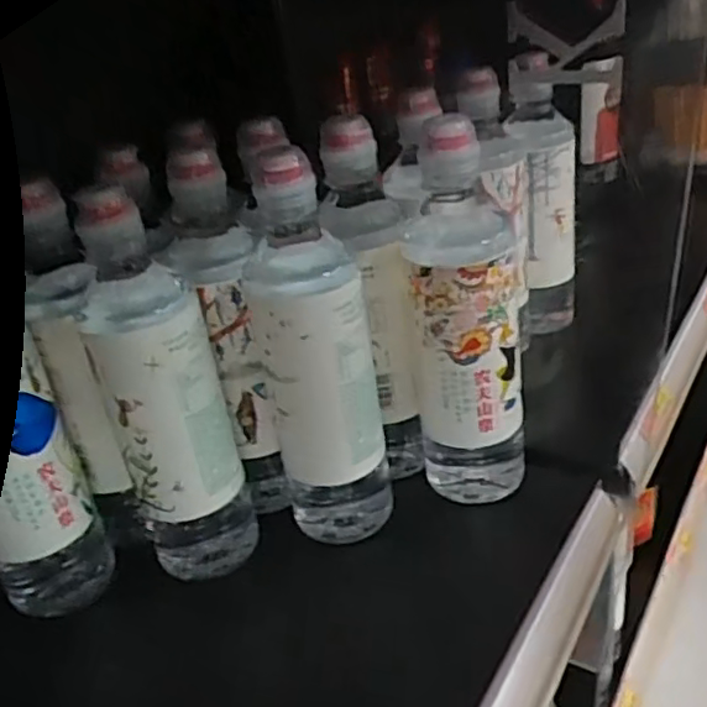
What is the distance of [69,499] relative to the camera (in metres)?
0.410

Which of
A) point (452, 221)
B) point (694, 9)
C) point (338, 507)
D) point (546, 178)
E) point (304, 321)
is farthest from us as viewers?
point (694, 9)

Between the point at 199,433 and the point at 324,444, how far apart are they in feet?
0.224

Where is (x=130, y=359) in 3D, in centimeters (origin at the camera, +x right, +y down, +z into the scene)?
(-11.0, 0.3, 36.7)

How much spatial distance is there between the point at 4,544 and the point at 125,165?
0.222 m

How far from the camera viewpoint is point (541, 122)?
1.915 ft

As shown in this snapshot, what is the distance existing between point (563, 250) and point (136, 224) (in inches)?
14.81

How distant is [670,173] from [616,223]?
84 mm

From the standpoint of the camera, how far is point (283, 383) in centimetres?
39.9

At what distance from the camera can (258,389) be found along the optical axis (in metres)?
0.440

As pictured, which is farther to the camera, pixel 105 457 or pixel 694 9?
pixel 694 9

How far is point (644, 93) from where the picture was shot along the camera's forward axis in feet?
2.722

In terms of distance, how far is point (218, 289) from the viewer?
1.337ft

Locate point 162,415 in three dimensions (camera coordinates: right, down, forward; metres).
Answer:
(-0.099, 0.032, 0.385)

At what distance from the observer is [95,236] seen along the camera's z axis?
35.9 cm

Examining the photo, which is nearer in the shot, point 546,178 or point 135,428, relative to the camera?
point 135,428

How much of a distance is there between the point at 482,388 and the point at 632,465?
0.448ft

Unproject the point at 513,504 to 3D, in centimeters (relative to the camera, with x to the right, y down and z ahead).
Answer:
(9.9, 9.4, 46.1)

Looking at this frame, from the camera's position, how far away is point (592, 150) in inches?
33.37

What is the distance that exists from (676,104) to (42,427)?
2.487 feet

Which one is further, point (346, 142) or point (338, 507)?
point (338, 507)

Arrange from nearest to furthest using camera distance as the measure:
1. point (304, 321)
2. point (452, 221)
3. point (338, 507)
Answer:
point (304, 321)
point (452, 221)
point (338, 507)

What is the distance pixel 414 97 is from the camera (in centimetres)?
49.8
